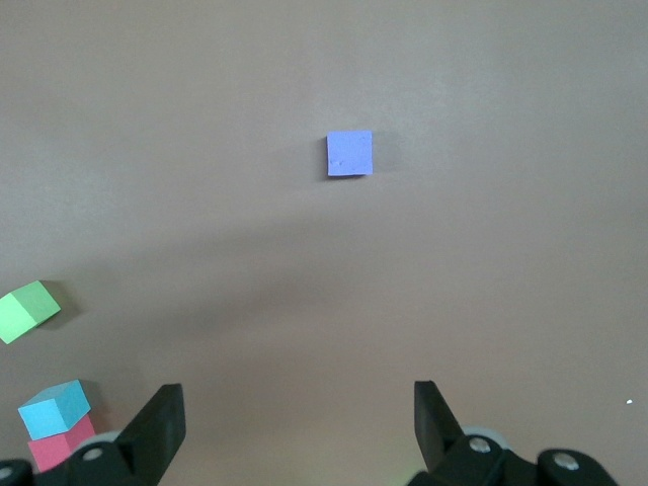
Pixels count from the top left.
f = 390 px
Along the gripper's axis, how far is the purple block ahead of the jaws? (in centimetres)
38.3
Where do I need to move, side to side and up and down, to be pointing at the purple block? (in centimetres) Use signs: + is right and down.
4.6, -14.7
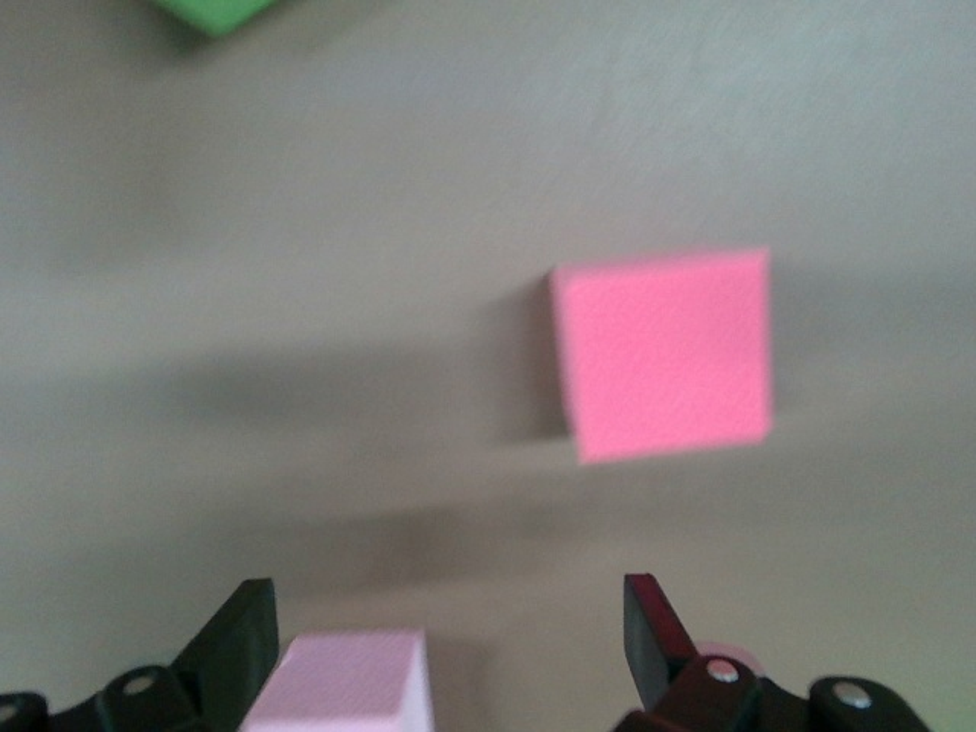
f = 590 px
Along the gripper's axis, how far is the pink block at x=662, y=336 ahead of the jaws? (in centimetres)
2.7
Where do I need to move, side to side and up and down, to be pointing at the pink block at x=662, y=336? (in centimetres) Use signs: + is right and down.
6.4, -6.7
